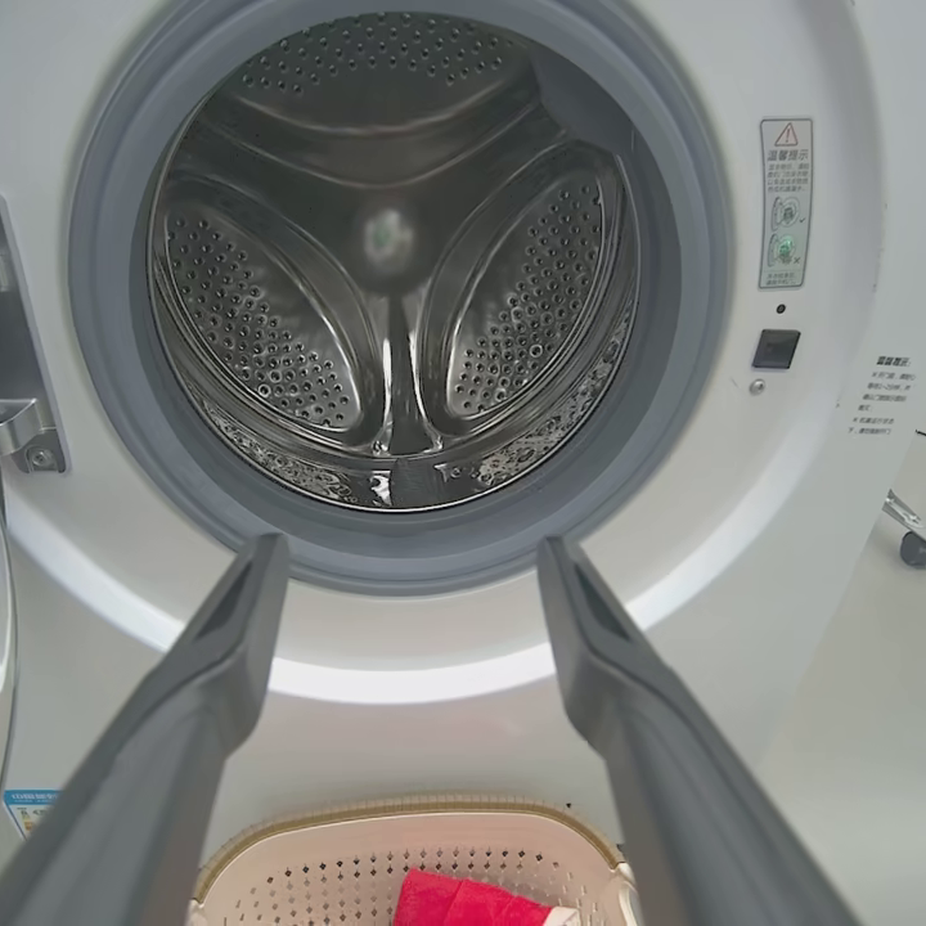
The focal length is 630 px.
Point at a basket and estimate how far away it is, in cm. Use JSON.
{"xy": [311, 870], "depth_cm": 38.5}
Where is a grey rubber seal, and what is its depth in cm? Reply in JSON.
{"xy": [363, 551], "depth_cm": 34.7}
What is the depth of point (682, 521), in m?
0.342
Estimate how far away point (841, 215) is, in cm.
26.5
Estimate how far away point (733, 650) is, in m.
0.371
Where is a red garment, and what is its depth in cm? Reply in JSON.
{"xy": [477, 898], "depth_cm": 37.2}
